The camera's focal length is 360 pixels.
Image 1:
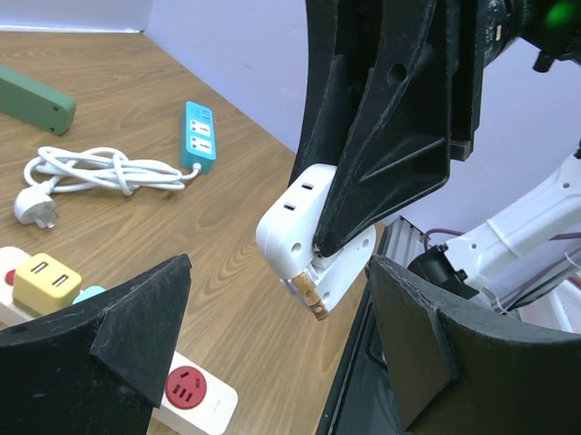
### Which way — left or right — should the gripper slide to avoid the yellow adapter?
right

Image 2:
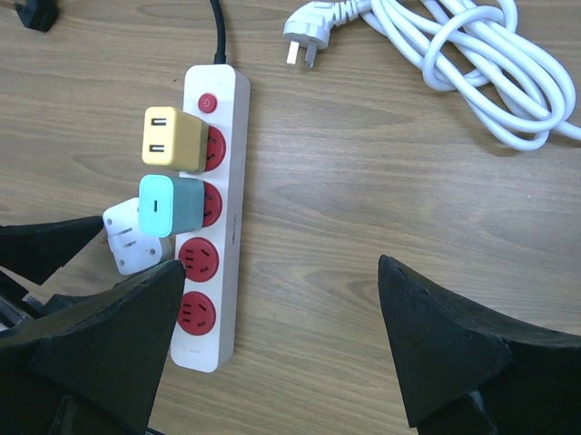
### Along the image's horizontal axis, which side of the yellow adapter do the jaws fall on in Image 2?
right

